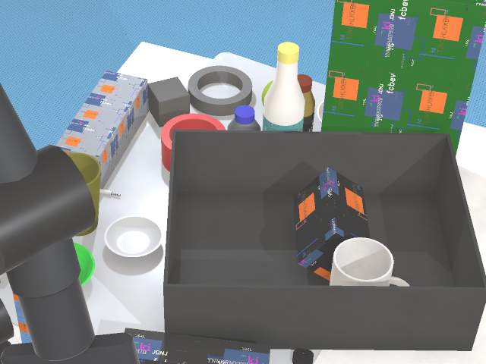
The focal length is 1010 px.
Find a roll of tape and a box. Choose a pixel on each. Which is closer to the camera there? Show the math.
Roll of tape: at (219, 76), depth ≈ 172.1 cm
Box: at (327, 219), depth ≈ 135.5 cm
Compare the depths: 135.5 < 172.1
Closer: box
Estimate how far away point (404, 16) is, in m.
1.374
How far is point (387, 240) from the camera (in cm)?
145.8
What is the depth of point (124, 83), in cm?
160.7
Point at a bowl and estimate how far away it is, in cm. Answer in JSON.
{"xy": [134, 236], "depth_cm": 144.6}
